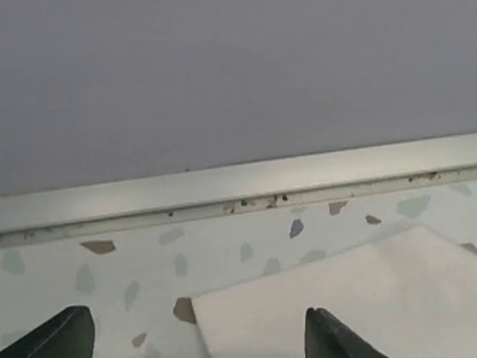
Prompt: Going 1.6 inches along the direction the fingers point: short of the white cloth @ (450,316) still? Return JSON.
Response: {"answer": true}

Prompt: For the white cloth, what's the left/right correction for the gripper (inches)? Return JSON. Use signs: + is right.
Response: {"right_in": 4.9}

